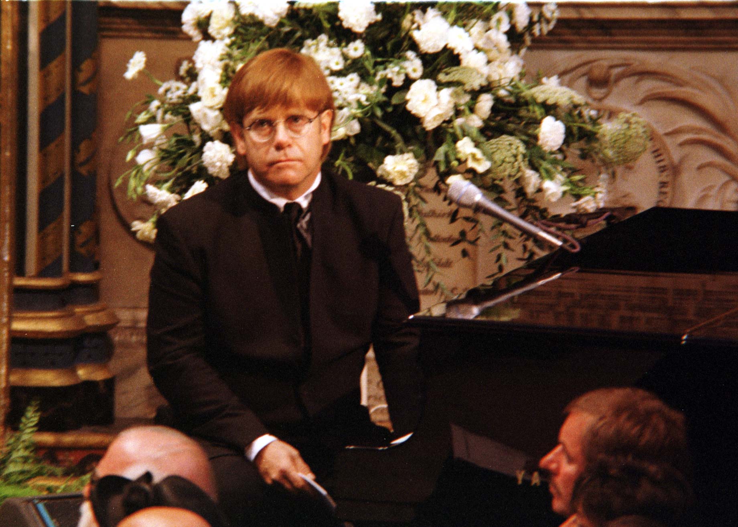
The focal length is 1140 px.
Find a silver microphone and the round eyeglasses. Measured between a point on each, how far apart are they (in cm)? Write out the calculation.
Silver microphone: at (493, 209), depth ≈ 188.8 cm
Round eyeglasses: at (271, 127), depth ≈ 210.5 cm
Difference across the image ≈ 41.9 cm
Depth difference = 210.5 − 188.8 = 21.7 cm
Total distance = √(difference across the image² + depth difference²) = √(41.9² + 21.7²) = 47.2 cm
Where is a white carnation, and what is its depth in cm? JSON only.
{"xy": [431, 31], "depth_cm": 227.7}
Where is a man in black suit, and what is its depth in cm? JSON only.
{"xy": [280, 296], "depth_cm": 212.3}
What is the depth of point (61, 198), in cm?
295.0
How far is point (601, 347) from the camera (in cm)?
170.7
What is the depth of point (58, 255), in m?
2.96
